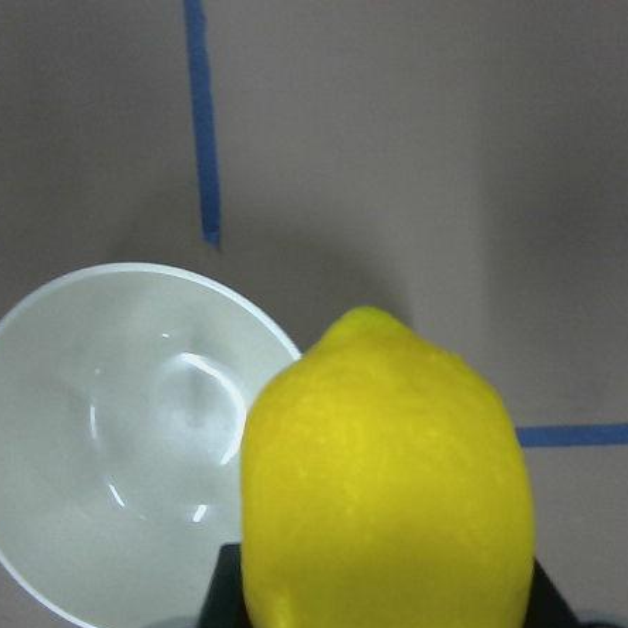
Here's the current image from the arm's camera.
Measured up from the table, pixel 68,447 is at 2.5 centimetres.
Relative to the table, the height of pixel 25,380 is 4.7 centimetres.
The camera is 30.6 centimetres above the table.
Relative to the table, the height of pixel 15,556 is 6.7 centimetres.
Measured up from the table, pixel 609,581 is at 0.0 centimetres.
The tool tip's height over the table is 15.5 centimetres.
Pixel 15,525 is 6.0 centimetres above the table.
